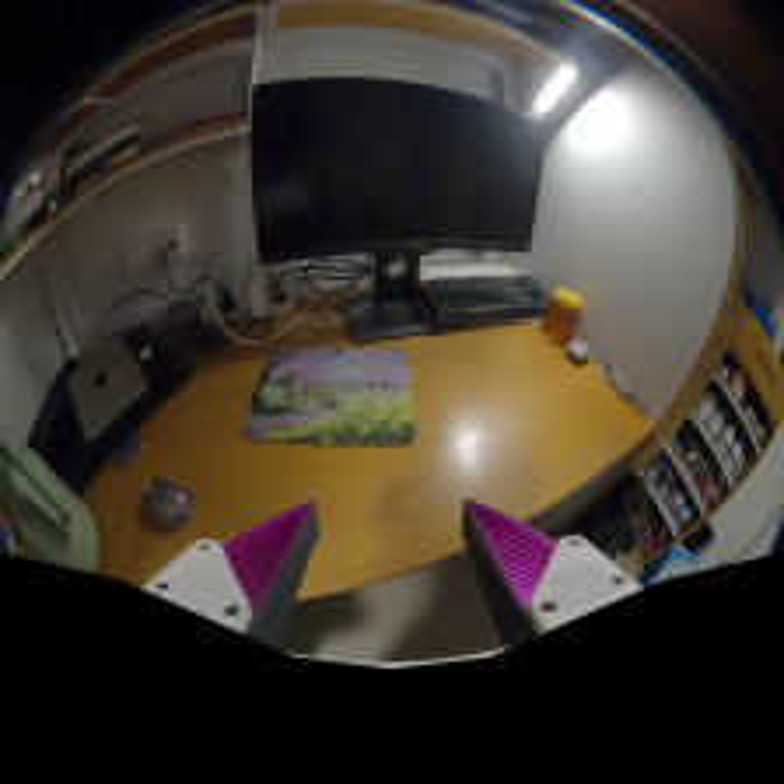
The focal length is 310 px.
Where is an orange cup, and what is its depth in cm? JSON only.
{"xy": [565, 316], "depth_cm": 60.7}
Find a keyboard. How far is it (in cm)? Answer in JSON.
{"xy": [481, 306], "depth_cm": 63.8}
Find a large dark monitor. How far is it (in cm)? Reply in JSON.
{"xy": [393, 162], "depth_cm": 38.5}
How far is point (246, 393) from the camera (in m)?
0.483
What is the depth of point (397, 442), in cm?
43.5
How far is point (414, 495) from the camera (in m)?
0.380
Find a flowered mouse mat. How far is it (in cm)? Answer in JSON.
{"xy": [337, 393], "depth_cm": 49.4}
